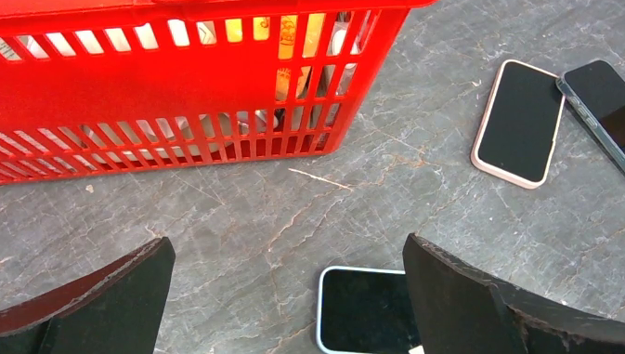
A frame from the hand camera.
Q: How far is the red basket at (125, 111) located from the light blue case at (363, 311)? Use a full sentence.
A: The vector from the red basket at (125, 111) to the light blue case at (363, 311) has a length of 25.2 centimeters.
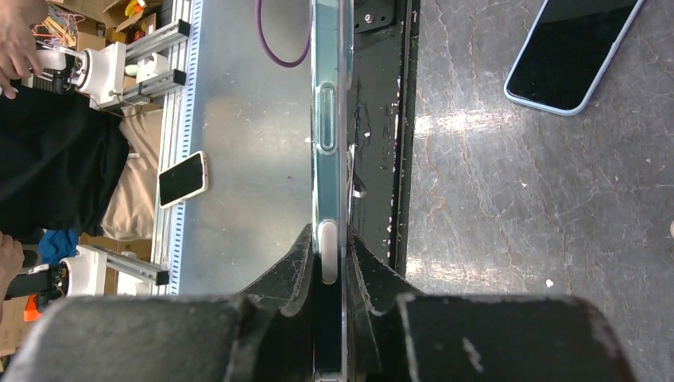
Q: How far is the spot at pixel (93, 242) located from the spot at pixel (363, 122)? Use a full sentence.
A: The vector from the spot at pixel (93, 242) to the spot at pixel (363, 122) has a length of 99.1 centimeters.
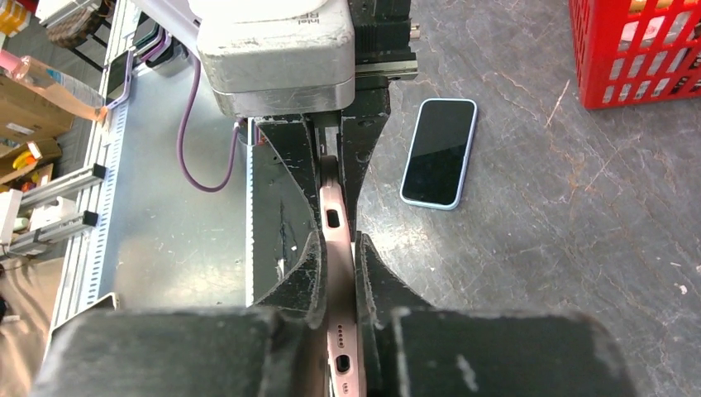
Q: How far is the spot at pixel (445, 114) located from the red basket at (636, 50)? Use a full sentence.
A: The vector from the spot at pixel (445, 114) to the red basket at (636, 50) has a length of 21.1 centimeters.
